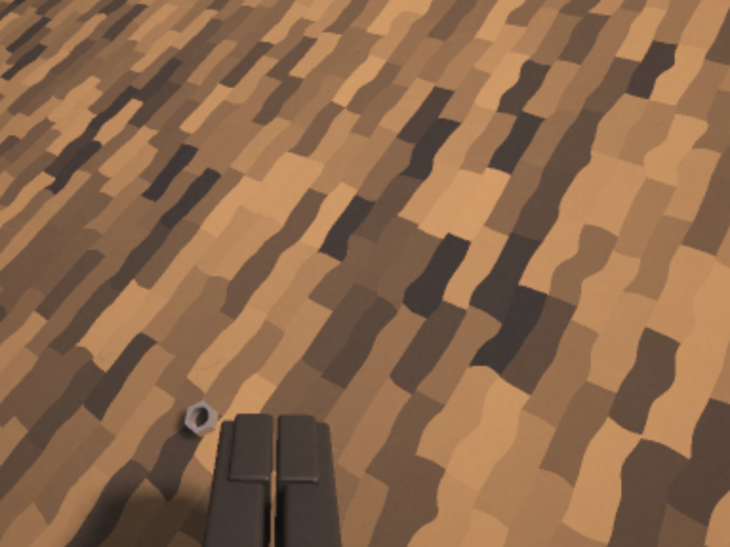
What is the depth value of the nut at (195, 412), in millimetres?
Depth: 199 mm.
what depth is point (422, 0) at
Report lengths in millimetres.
About 299 mm from the camera.
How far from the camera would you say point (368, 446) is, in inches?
About 7.5 in.
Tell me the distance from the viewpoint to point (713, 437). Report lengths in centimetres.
About 18.4 cm.
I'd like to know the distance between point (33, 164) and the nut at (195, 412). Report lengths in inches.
6.7 in or so.
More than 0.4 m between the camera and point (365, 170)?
no
